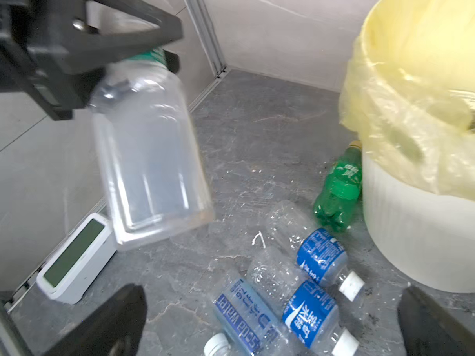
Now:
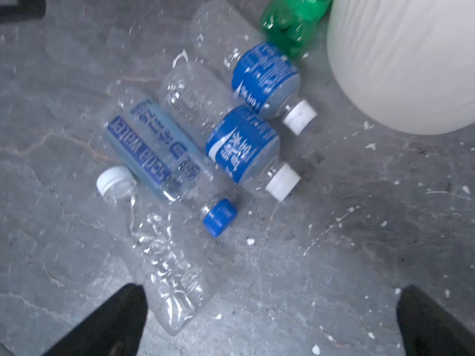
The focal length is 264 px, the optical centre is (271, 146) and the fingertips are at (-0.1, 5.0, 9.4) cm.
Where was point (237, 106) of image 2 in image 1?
[303, 282]
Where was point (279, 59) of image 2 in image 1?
[329, 242]
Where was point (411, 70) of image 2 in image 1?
[424, 256]
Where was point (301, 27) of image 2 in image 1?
[342, 214]
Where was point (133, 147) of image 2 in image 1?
[233, 319]
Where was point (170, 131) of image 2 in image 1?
[257, 305]
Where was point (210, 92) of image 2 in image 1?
[282, 268]
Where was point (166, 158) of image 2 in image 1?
[256, 329]
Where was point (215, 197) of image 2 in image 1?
out of view
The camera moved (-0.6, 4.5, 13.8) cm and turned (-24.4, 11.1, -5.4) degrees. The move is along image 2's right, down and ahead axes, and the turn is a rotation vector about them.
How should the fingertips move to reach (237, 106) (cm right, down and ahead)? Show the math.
Same point in image 1: (303, 282)
Lens distortion: small, but non-square pixels can throw off triangulation
Depth: about 25.3 cm
Right of the camera: about -3.2 cm
Down from the camera: about -3.5 cm
Offset = (right, down, depth) - fingertips = (-3.2, -3.5, 25.3) - (-0.1, 5.0, 9.4) = (-3.1, -8.5, 15.9) cm
Between the fingers? no
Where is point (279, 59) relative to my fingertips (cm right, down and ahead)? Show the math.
Same point in image 1: (329, 242)
Lens distortion: small, but non-square pixels can throw off triangulation
Depth: about 26.3 cm
Right of the camera: about 0.8 cm
Down from the camera: about -8.1 cm
Offset = (right, down, depth) - fingertips = (0.8, -8.1, 26.3) - (-0.1, 5.0, 9.4) = (0.9, -13.1, 16.9) cm
Between the fingers? no
